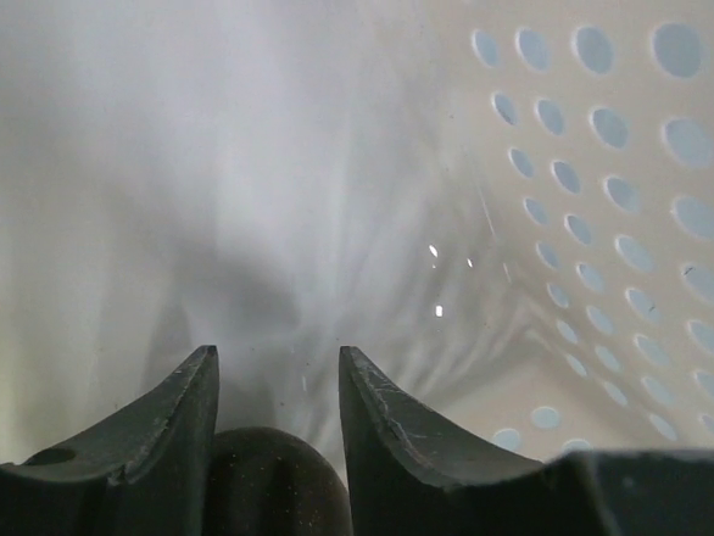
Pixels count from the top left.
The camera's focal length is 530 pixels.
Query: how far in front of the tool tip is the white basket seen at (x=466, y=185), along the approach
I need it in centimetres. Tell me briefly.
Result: Roughly 3.9 centimeters ahead of the tips.
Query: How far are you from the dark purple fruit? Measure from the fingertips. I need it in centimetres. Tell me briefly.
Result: Approximately 4.1 centimeters.
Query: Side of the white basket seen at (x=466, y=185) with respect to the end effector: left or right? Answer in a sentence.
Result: The answer is right.
